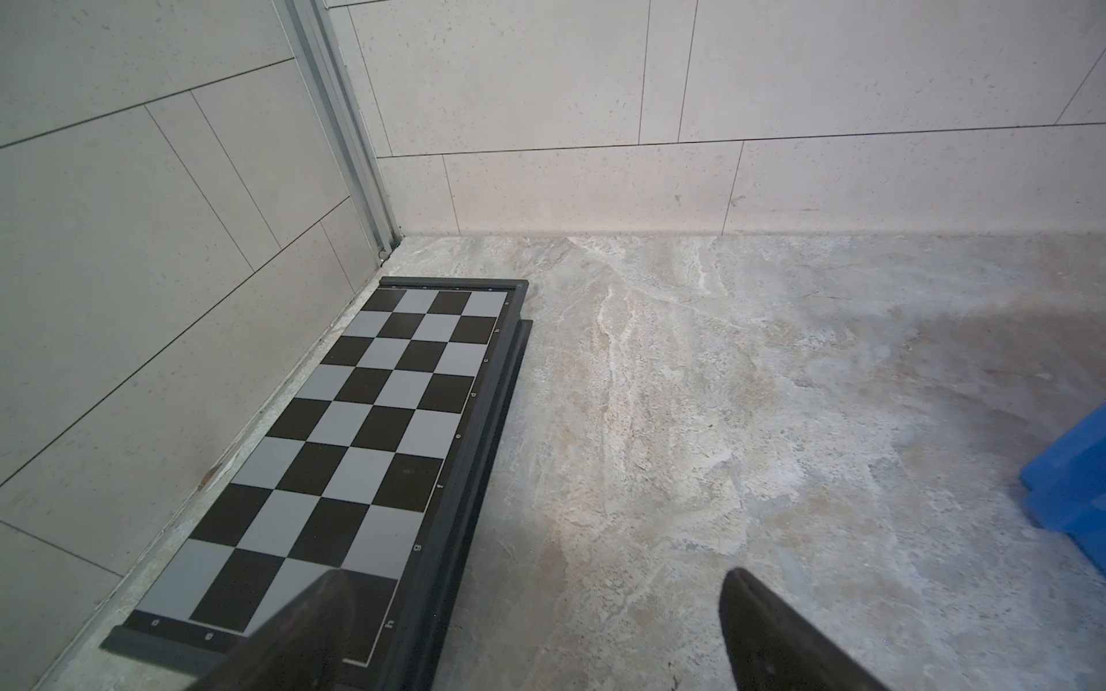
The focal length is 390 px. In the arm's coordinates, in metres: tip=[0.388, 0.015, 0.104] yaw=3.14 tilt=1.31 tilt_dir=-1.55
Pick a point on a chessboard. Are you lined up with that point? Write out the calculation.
Chessboard: pixel (355, 493)
Spot straight below the gripper: (564, 667)
Offset right in the picture ≈ -0.094 m
Offset up in the picture ≈ 0.059 m
Picture right, in the arm's axes = (cos(yaw), sin(yaw)) = (cos(3.14), sin(3.14)) = (-1.000, 0.002)
Picture up, in the arm's axes = (-sin(yaw), cos(yaw)) = (-0.002, -1.000)
Move = offset right · picture right + offset up · picture up = -0.094 · (-1.000, 0.002) + 0.059 · (-0.002, -1.000) = (0.094, -0.059) m
New position = tip + move = (0.388, 0.015) + (0.094, -0.059) = (0.482, -0.044) m
Length of the move = √(0.094² + (-0.059)²) = 0.111 m
Lined up (within 0.02 m)? 0.111 ≥ 0.02, so no
